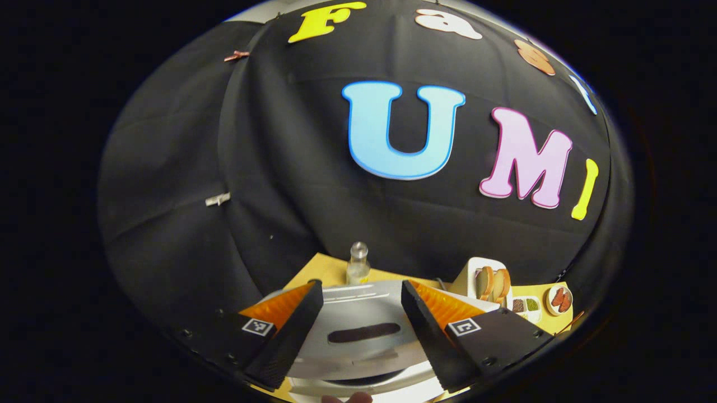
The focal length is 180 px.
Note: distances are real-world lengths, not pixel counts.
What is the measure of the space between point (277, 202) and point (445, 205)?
55.4 centimetres

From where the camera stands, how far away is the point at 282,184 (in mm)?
562

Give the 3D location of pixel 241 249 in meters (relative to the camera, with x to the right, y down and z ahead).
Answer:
(-0.524, 0.224, 0.645)

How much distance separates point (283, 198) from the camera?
588 millimetres

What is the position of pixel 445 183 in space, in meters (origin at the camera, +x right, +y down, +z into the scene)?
(0.227, -0.064, 0.435)

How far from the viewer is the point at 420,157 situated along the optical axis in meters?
0.428

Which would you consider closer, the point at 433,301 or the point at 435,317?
the point at 435,317

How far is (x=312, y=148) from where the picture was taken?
49.0cm

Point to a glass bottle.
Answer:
(358, 263)

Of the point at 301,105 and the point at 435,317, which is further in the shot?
the point at 301,105

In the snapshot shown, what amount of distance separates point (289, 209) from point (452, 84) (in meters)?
0.680

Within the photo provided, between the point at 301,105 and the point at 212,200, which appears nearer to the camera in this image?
the point at 301,105

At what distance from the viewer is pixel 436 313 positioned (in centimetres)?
8.4

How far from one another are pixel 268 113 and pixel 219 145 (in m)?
0.240

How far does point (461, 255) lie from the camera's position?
49.5cm

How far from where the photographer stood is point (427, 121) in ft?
1.270

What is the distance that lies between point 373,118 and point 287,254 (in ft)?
2.187

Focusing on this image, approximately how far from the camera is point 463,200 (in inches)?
17.18
